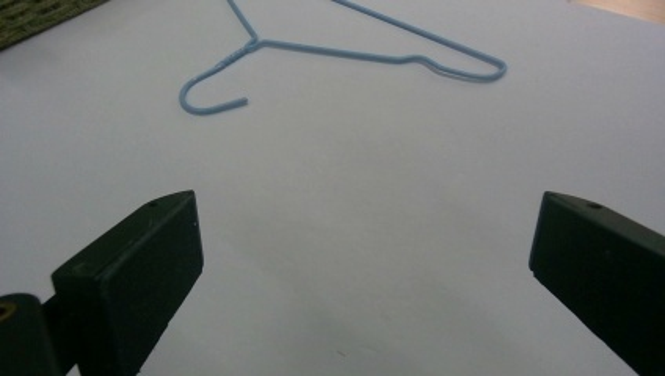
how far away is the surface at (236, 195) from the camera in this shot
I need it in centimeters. Close to 22.8 centimeters.
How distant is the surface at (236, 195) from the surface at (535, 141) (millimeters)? 213 millimeters or so.
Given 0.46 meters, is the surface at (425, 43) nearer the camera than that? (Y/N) Y
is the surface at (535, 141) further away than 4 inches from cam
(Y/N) Y
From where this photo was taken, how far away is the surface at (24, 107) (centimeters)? Looks like 28.2 centimeters.
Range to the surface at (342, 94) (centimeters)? The surface at (342, 94) sits about 27.7 centimeters away.
